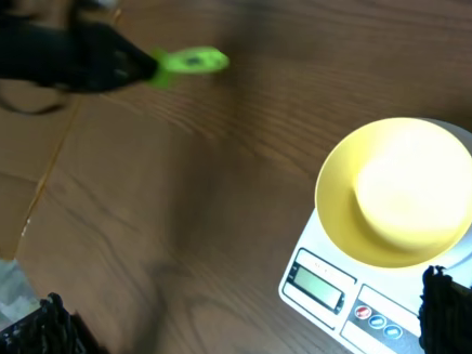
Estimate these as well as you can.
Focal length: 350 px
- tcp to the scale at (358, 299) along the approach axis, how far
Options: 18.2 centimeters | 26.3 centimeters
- 18.2 centimeters
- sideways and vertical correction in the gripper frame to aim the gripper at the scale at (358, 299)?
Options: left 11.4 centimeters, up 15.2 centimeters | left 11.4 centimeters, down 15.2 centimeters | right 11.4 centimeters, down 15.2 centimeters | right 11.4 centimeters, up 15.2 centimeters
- right 11.4 centimeters, down 15.2 centimeters
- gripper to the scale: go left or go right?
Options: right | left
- right
